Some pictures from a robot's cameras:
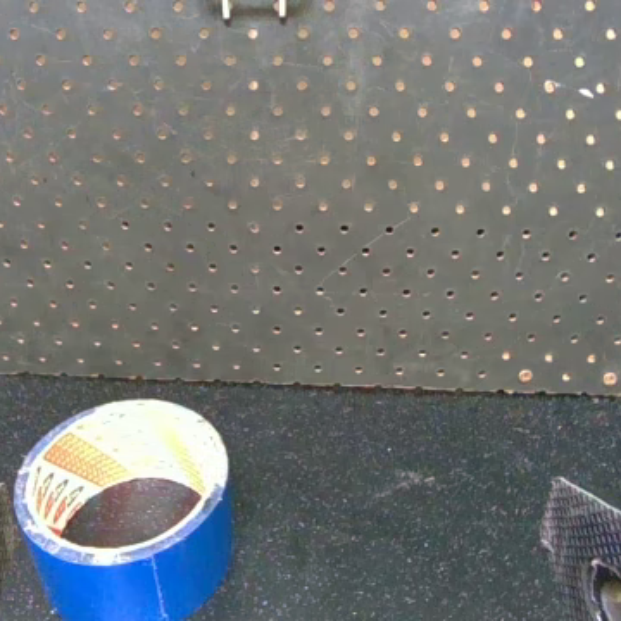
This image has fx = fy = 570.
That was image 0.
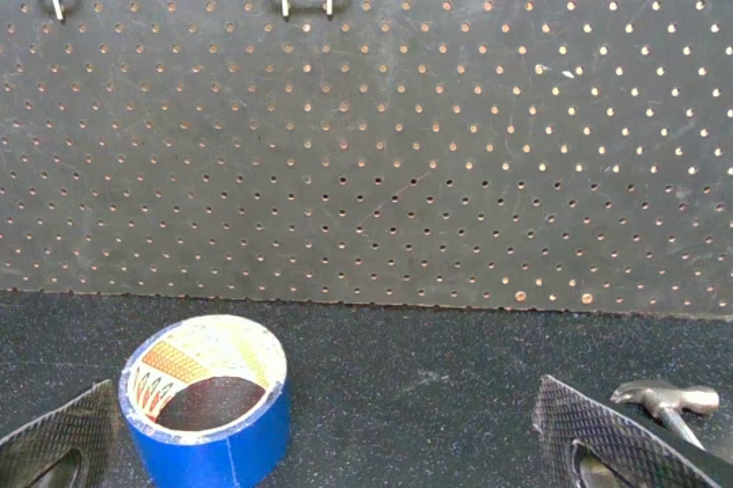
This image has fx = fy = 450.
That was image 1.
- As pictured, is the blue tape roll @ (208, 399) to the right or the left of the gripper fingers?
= left
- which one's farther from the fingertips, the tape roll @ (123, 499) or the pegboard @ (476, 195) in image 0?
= pegboard
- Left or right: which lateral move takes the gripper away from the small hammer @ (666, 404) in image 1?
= left
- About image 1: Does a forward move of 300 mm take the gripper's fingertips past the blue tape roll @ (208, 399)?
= Yes.
